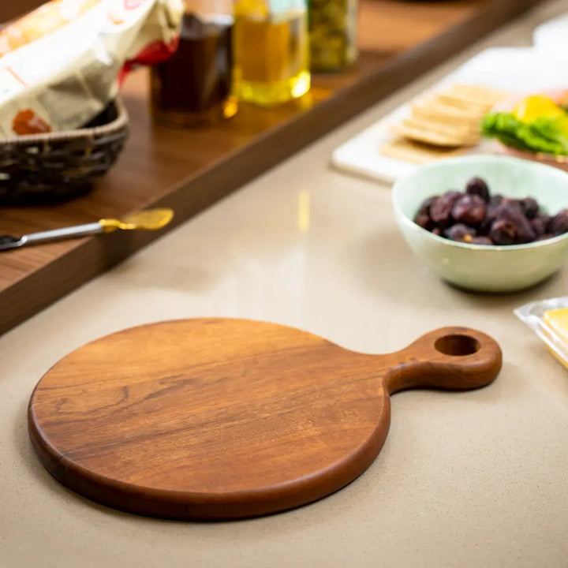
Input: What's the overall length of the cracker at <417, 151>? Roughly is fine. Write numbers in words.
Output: Seven centimetres.
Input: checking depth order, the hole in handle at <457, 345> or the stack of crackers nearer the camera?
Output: The hole in handle.
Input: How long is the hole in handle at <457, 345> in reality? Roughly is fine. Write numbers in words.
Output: Three centimetres.
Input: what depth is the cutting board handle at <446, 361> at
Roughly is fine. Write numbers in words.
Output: Ninety-five centimetres.
